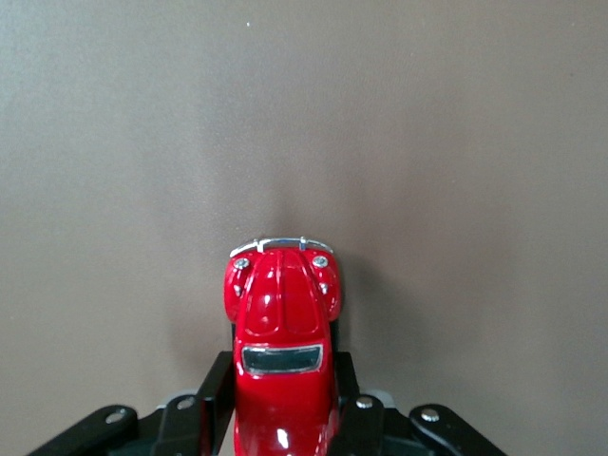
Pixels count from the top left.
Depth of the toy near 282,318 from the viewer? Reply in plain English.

The toy near 282,318 lies at roughly 0.134 m from the camera.

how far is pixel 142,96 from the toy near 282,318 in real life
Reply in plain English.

The straight-line distance between the toy near 282,318 and pixel 142,96 is 0.105 m.

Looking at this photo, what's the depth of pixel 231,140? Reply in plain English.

The distance from the camera to pixel 231,140 is 0.151 m.

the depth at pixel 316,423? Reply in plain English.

From where the picture was taken, pixel 316,423 is about 0.135 m away.

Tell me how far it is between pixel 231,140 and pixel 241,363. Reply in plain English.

A string stretched from pixel 231,140 to pixel 241,363 would measure 0.088 m.

